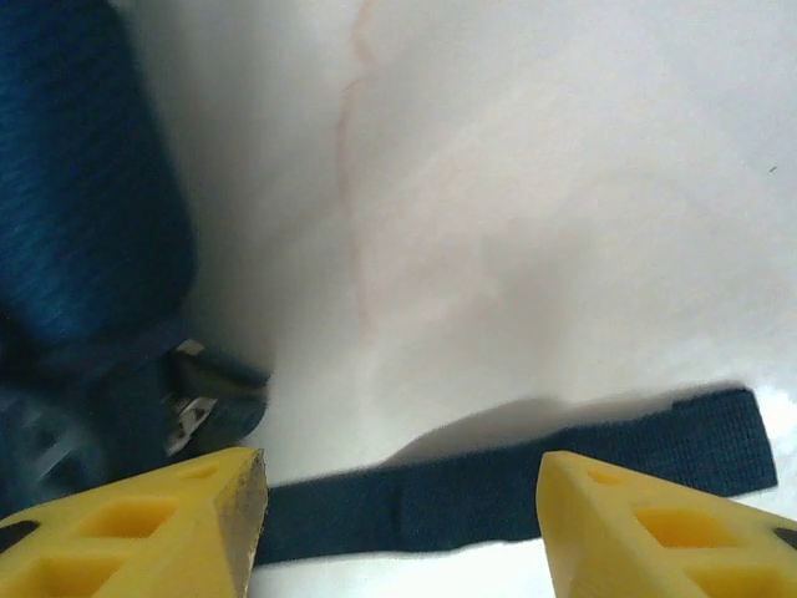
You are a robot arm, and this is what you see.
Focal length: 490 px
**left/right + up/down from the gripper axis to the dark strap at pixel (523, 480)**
Right: 3.3 cm, down: 3.1 cm

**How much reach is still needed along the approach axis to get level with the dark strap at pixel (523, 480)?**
2.7 cm

